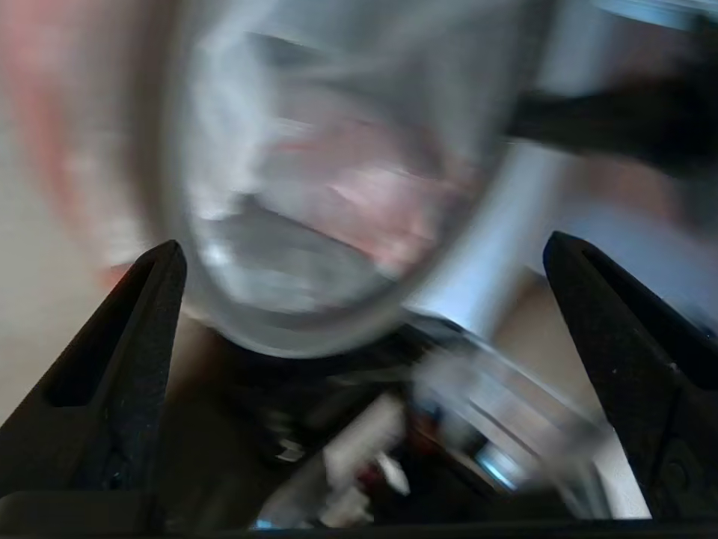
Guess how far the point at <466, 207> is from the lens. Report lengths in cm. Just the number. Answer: 32.9
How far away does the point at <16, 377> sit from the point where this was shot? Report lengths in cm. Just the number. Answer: 45.0
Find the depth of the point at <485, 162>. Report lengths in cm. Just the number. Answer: 32.4
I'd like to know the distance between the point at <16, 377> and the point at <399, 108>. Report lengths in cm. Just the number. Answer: 44.3
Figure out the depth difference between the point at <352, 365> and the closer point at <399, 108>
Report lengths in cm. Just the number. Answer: 18.0
